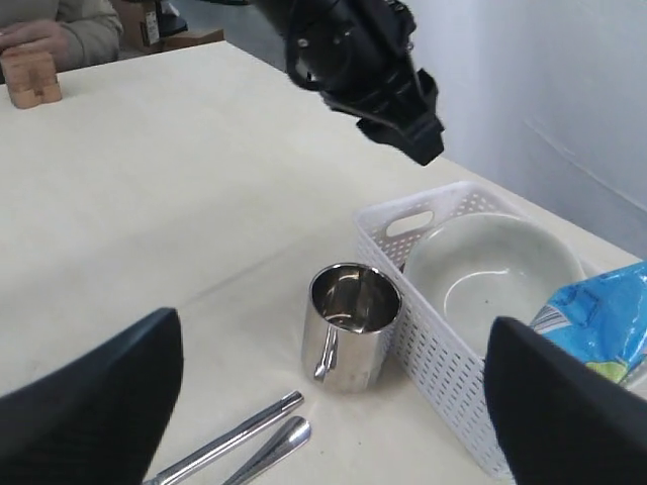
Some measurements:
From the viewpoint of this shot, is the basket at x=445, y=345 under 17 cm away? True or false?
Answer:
False.
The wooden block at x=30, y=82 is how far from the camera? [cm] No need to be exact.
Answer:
65
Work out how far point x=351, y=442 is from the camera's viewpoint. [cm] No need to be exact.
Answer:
35
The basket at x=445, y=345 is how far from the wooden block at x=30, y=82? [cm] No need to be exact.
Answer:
62
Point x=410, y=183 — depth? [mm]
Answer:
614
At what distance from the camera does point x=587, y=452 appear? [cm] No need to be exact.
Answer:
8
